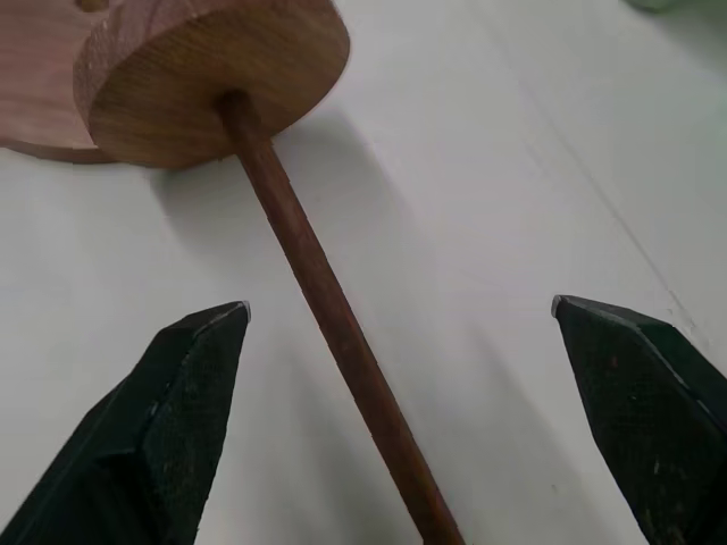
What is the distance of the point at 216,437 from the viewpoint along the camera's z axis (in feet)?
0.264

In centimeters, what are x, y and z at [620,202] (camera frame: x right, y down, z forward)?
(13.7, -3.7, 23.2)

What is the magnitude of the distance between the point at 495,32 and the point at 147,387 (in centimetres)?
27.2

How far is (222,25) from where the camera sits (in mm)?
108

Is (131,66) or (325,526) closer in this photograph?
(131,66)

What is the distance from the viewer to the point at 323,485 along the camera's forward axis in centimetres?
14.5

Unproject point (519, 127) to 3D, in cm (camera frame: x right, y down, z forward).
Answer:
(8.4, -7.7, 23.4)

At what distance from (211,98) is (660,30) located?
301 mm

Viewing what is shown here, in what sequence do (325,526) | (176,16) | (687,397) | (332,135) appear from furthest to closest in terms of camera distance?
(332,135) → (325,526) → (176,16) → (687,397)

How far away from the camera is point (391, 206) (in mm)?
194

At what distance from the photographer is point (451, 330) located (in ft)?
0.583

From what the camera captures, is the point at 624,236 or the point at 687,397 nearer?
the point at 687,397

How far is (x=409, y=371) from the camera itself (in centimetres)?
16.7

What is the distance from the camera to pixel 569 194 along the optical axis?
8.91 inches

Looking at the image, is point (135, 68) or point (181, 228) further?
point (181, 228)

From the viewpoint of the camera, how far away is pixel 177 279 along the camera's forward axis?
16.9 cm

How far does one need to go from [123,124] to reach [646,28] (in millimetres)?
318

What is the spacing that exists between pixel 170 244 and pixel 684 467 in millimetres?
168

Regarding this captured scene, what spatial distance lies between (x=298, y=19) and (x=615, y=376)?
11.5cm

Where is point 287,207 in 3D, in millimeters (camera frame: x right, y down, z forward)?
(-19, -17, 116)

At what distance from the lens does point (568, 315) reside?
0.098 metres

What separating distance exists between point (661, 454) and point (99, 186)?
7.70 inches

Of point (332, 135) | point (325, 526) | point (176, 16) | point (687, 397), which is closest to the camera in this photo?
point (687, 397)
